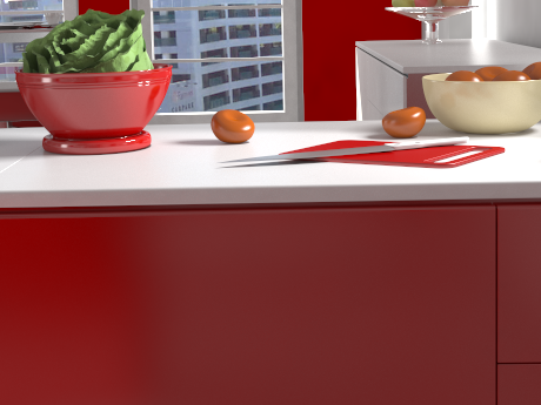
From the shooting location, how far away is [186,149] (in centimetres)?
149

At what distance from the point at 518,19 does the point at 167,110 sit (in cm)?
241

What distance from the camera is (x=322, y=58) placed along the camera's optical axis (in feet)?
19.8

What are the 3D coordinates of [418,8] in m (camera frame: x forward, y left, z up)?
(4.27, -0.61, 0.80)

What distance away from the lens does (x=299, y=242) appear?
3.95 feet

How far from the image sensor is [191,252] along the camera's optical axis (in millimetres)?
1206

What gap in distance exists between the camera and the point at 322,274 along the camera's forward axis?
1211 millimetres

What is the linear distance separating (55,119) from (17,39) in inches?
96.8

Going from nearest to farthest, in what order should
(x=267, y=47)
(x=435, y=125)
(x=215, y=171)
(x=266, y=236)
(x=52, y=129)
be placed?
1. (x=266, y=236)
2. (x=215, y=171)
3. (x=52, y=129)
4. (x=435, y=125)
5. (x=267, y=47)

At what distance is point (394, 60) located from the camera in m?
3.37

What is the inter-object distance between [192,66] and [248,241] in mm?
5046

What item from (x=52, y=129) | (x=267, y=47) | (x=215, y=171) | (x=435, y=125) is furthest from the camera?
(x=267, y=47)

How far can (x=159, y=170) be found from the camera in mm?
1309

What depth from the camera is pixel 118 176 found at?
1272 mm

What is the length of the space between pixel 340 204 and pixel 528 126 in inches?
19.2

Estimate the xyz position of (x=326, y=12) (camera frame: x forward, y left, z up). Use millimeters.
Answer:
(5969, -323, 1101)

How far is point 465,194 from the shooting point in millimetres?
1192

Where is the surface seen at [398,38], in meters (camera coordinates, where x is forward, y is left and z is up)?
(6.00, -0.74, 0.95)

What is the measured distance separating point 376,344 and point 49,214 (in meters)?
0.41

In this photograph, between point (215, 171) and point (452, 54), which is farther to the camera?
point (452, 54)

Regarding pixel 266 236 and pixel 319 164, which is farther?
pixel 319 164

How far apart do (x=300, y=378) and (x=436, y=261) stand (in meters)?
0.21

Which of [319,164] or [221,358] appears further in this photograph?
[319,164]
